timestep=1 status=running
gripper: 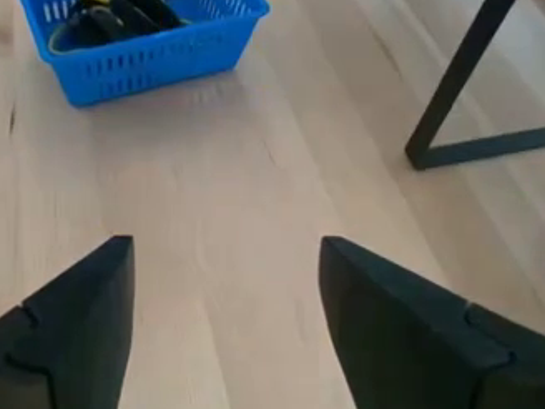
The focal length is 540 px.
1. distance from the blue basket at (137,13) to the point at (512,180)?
My estimate is 27.5 centimetres.
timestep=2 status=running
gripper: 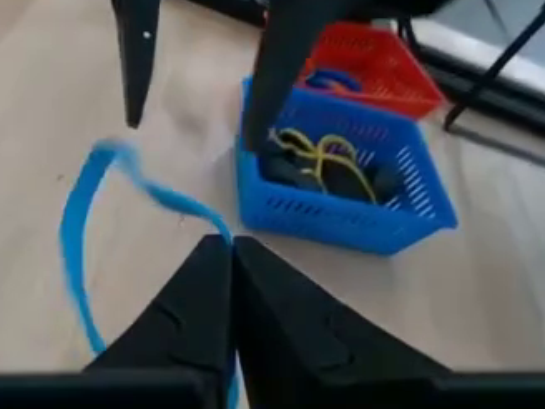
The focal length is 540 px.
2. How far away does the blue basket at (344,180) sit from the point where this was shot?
41.6 centimetres.
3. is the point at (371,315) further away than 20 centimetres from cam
Yep
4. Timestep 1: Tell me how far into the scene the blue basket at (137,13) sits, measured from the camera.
It's roughly 35.5 centimetres from the lens.
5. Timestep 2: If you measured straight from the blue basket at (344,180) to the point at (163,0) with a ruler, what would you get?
It's about 28.7 centimetres.
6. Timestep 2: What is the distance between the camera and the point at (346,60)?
It's 56.7 centimetres away.
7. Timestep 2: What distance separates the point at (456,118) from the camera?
It's about 58.7 centimetres away.
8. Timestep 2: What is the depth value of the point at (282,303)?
That's 7.8 centimetres.
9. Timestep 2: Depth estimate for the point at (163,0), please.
54.5 centimetres from the camera.
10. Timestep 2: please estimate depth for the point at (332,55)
The camera is 55.8 centimetres from the point at (332,55).
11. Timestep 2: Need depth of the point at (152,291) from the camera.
32.8 centimetres, roughly.
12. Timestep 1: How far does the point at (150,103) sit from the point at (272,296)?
My estimate is 15.9 centimetres.
